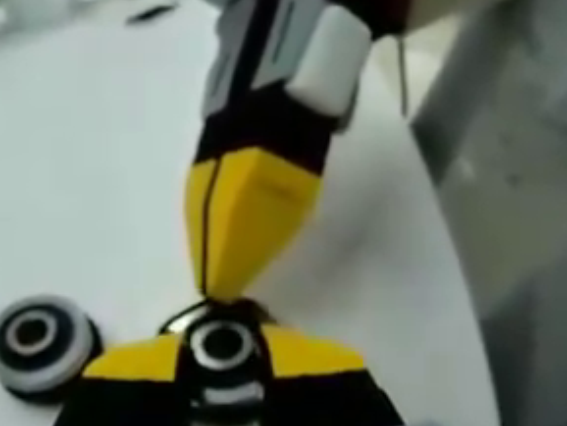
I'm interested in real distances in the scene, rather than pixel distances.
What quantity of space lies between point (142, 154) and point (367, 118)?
0.164 metres

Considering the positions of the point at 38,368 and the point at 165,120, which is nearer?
the point at 38,368

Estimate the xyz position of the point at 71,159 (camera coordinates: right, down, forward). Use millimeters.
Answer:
(-141, -32, 252)

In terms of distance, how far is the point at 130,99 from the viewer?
0.332 metres

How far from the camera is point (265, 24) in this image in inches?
6.02

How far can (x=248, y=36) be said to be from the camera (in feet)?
0.504

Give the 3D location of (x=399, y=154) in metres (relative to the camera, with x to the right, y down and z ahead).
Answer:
(0.075, -0.036, 0.261)

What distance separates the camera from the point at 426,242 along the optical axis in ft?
0.645

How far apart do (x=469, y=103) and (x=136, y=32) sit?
464mm

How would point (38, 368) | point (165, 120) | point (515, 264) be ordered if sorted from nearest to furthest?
point (38, 368), point (515, 264), point (165, 120)

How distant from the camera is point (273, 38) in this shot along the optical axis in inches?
5.17

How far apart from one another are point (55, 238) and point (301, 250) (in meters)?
0.123

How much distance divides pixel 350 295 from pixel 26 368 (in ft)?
0.413

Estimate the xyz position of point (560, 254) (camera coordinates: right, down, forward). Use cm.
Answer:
(15.3, 2.9, 19.4)

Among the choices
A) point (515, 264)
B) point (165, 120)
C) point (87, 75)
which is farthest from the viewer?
point (87, 75)

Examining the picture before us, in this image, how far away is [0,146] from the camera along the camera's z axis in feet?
0.873

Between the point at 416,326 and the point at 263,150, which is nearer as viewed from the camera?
the point at 263,150

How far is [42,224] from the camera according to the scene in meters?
0.198

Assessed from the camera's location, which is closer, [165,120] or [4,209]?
[4,209]

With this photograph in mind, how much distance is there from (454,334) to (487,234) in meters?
0.112

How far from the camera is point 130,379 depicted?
0.273ft

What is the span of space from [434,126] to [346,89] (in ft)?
0.628

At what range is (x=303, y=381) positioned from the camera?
0.086 metres
